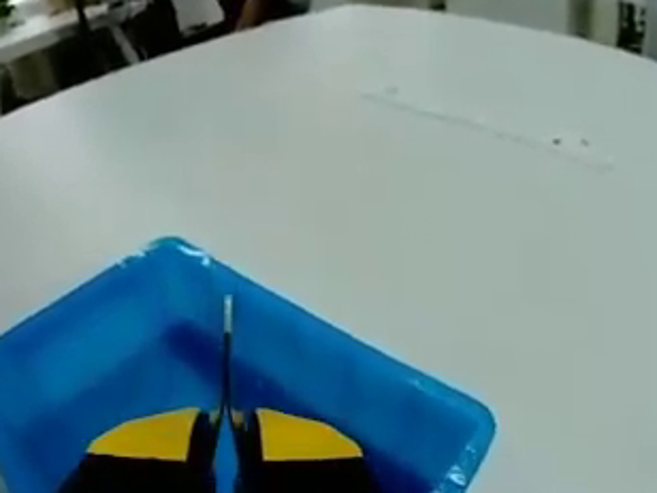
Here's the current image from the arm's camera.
When you look at this picture and think about how far things are from the camera, which would you say is nearer, the point at x=329, y=67 or the point at x=583, y=248?
(A) the point at x=329, y=67
(B) the point at x=583, y=248
(B) the point at x=583, y=248
Which is closest to the camera between the point at x=530, y=304 and the point at x=101, y=41?
(A) the point at x=101, y=41
(B) the point at x=530, y=304
(B) the point at x=530, y=304
Of the two, the point at x=13, y=88 and the point at x=222, y=82, which one is farther back?
(A) the point at x=13, y=88
(B) the point at x=222, y=82
(A) the point at x=13, y=88
